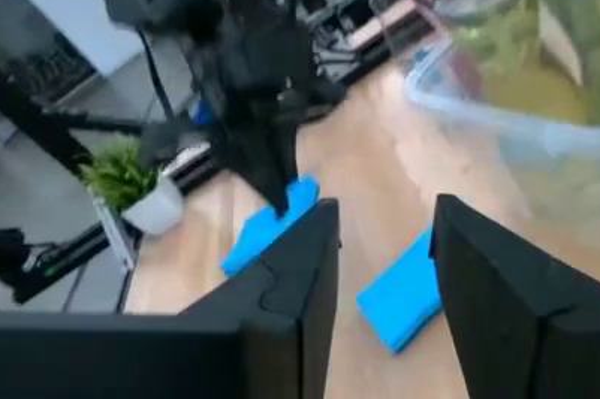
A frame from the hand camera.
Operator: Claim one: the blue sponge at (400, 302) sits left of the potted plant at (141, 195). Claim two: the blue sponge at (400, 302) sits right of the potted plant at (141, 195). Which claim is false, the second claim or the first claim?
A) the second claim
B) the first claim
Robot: B) the first claim
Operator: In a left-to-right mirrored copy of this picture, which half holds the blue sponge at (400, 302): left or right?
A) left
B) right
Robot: A) left
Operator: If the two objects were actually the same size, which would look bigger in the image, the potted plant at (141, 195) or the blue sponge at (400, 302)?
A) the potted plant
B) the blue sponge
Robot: B) the blue sponge
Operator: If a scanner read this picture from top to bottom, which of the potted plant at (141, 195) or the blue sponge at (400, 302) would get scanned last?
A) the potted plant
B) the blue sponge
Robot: B) the blue sponge
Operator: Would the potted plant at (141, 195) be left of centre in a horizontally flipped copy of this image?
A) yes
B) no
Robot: B) no
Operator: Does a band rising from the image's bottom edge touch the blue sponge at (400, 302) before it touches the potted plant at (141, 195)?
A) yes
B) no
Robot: A) yes
